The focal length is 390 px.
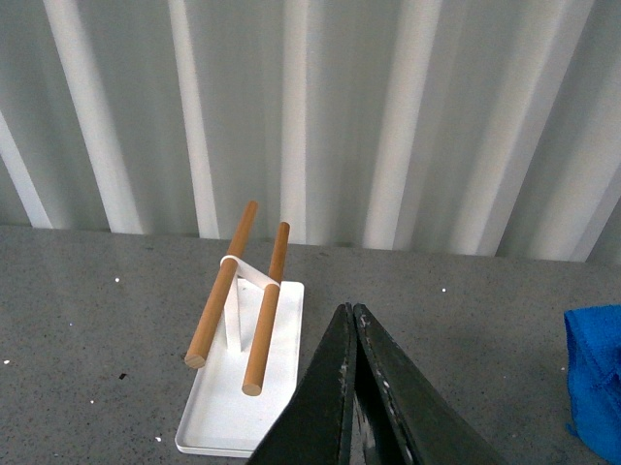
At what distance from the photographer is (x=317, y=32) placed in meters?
0.47

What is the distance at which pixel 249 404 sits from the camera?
398 mm

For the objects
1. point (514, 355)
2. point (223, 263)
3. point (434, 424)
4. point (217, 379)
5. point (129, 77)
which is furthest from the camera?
point (129, 77)

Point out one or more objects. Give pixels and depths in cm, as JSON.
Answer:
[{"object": "towel", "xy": [594, 379], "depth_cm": 31.1}, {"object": "desktop", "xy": [466, 321], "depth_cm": 52.5}]

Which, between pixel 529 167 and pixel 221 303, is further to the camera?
pixel 529 167

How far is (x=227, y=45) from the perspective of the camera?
1.670 feet

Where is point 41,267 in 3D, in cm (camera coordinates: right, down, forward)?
(-40.4, 4.4, 57.7)

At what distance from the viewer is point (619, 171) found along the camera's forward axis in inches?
22.24

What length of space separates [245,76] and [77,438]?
0.48m

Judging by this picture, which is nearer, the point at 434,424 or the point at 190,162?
the point at 434,424

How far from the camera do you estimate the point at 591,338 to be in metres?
0.31

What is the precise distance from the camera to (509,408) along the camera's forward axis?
0.41m

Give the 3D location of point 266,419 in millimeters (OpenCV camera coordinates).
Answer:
(-43, 181, 384)

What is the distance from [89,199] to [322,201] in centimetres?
41.4

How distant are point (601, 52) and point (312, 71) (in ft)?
1.26

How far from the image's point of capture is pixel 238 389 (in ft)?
1.35

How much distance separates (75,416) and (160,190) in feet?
1.26

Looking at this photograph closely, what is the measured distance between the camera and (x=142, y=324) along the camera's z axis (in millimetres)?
489
